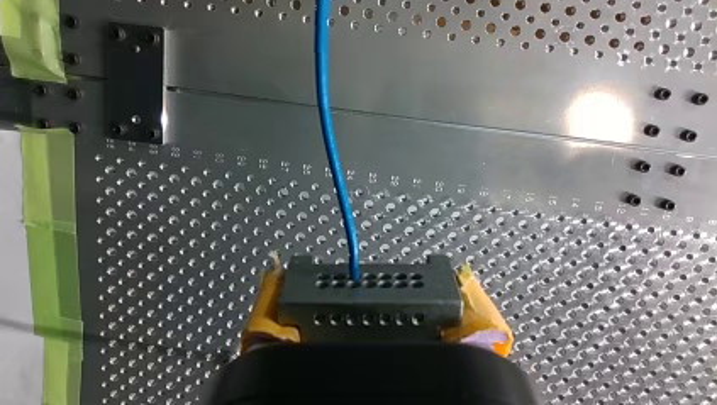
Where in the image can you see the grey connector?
(370,292)

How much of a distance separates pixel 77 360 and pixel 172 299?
130 mm

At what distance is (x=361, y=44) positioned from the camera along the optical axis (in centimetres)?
42.9

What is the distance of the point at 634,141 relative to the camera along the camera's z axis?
433 millimetres

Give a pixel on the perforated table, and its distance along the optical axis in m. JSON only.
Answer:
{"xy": [509, 253], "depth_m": 0.467}

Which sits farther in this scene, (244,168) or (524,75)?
(244,168)

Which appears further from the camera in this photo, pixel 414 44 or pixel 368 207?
pixel 368 207

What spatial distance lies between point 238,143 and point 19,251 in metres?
0.249

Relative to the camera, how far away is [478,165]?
1.468 feet

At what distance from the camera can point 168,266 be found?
0.494 m

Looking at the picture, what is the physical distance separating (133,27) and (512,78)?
0.321 metres

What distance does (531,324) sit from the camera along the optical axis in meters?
0.481

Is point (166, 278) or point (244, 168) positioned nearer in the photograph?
point (244, 168)

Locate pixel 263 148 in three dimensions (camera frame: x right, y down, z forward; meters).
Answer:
(-0.085, -0.048, 0.458)

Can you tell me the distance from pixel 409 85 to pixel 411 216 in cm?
11.5

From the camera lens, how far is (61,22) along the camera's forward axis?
1.450 ft

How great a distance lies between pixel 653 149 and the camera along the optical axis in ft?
1.423

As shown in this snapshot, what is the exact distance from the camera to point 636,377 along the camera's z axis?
487 mm

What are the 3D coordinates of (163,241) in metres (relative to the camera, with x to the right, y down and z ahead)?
(-0.185, 0.037, 0.487)
